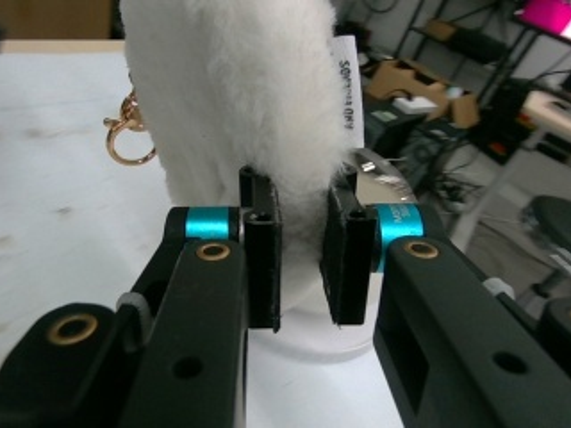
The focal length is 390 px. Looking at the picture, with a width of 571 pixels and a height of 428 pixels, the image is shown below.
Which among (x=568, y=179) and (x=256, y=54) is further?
(x=568, y=179)

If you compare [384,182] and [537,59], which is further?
[537,59]

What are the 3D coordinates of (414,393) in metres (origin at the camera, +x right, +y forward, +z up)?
(0.023, 0.069, -0.031)

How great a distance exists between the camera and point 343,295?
0.09m

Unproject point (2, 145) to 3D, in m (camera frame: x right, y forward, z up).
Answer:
(-0.267, 0.348, 0.065)

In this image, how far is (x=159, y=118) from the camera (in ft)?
0.48

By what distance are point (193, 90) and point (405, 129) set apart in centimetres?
164.2

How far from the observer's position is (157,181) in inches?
14.99

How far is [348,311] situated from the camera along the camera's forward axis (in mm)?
96

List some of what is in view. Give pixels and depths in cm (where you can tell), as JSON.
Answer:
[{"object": "fur", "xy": [243, 98], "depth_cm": 9.8}, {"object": "gold clasp", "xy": [125, 132]}]

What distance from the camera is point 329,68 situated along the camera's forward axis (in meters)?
0.10

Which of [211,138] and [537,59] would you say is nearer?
[211,138]

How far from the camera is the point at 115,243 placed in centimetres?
30.6

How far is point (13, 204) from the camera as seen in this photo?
302 millimetres

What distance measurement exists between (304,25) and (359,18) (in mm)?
3522

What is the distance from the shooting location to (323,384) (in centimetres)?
27.3

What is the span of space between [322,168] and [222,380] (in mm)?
69

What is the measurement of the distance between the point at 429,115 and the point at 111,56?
1519mm
